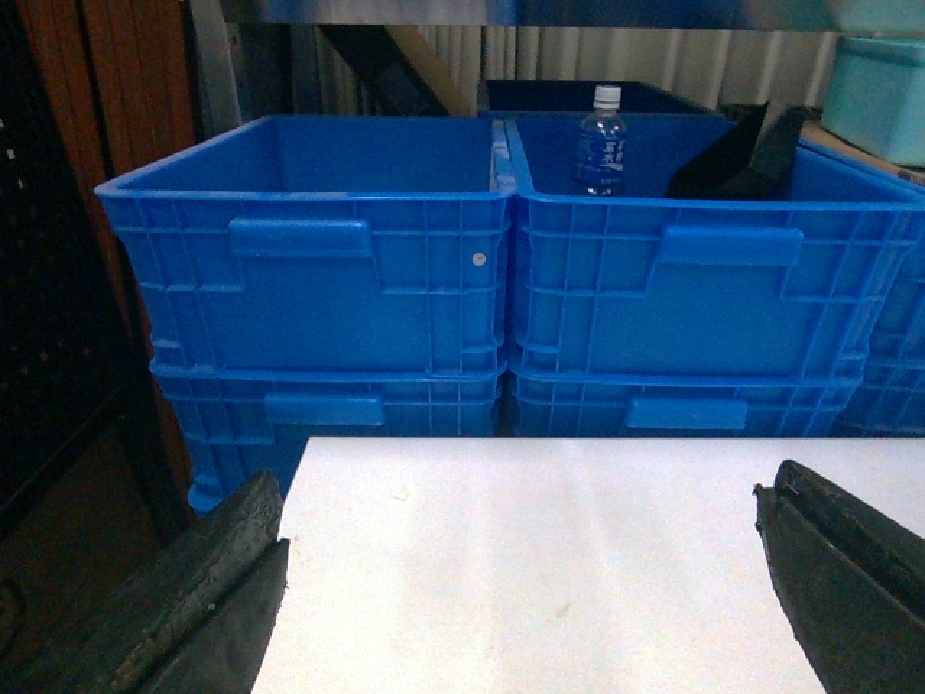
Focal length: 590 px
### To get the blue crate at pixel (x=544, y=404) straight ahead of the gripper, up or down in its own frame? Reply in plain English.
In the end effector's frame, pointing straight at the blue crate at pixel (x=544, y=404) requires the gripper to move down.

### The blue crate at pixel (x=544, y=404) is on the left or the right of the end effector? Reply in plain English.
With respect to the fingers, the blue crate at pixel (x=544, y=404) is located on the right.

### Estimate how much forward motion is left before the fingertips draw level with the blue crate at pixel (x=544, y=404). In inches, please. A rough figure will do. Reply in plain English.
The approach-axis offset between the TCP and the blue crate at pixel (x=544, y=404) is 14 in.

